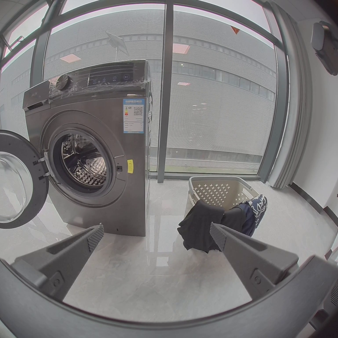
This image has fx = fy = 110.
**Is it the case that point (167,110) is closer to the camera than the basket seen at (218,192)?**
nope

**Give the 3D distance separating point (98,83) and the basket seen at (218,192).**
821 mm

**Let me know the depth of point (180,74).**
882 mm

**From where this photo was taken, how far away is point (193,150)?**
1249 mm

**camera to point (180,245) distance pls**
605 mm

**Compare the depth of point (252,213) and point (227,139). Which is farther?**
point (227,139)

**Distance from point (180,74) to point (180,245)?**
1359 mm

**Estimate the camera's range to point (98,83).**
257 mm

